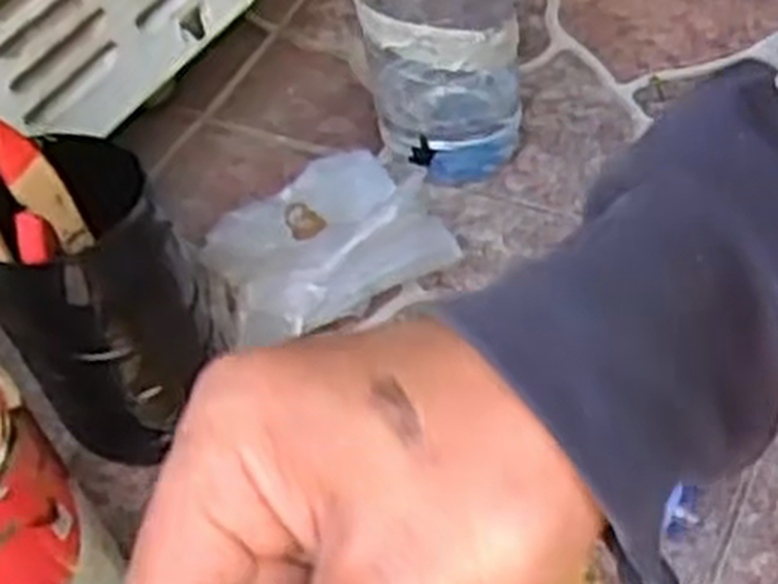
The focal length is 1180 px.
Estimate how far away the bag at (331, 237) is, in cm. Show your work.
Endpoints: (218, 301), (426, 185)
Actual size ≈ 13.0 cm
Apparent size = √((426 − 218)² + (301 − 185)²) = 238 px
Depth = focal length × actual size ÷ apparent size = 1180 × 13.0 ÷ 238 = 64.5 cm
